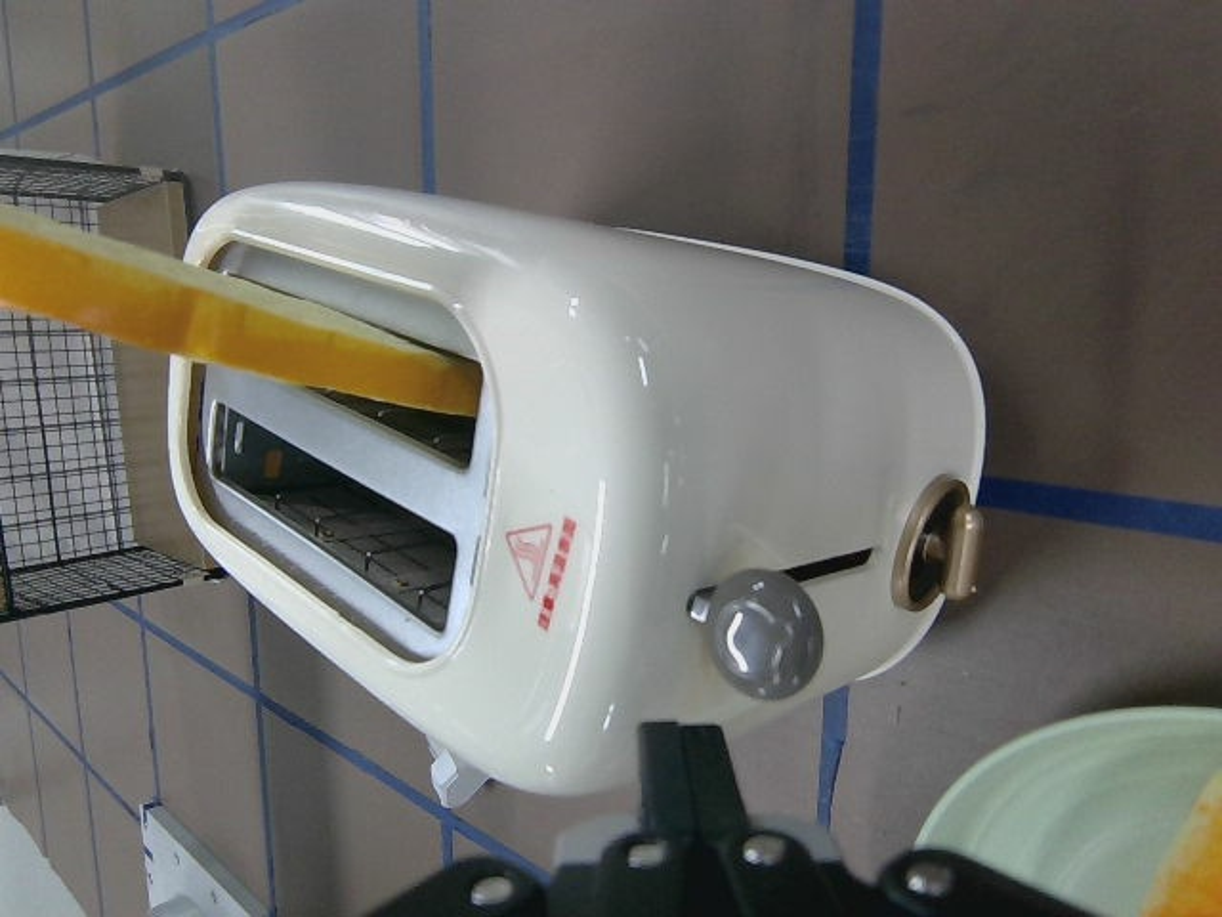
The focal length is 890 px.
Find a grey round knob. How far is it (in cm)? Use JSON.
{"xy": [768, 633], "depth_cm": 16.5}
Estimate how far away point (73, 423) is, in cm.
83.0
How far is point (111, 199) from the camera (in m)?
0.72
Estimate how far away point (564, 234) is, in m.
0.19
